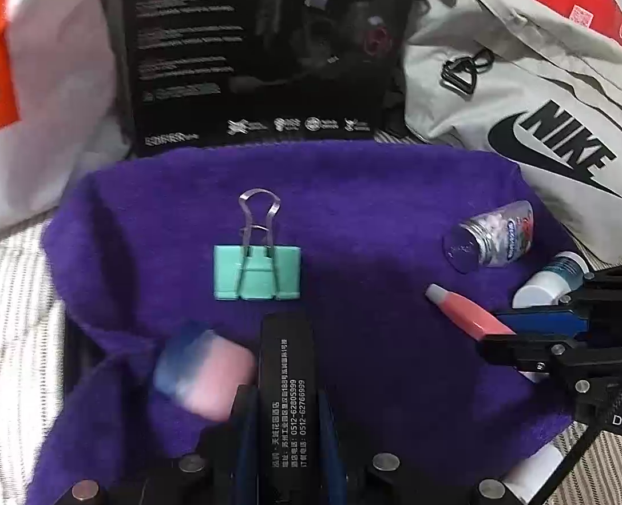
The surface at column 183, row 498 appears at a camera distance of 56 mm.
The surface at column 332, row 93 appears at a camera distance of 268 mm.
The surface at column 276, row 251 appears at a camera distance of 173 mm.
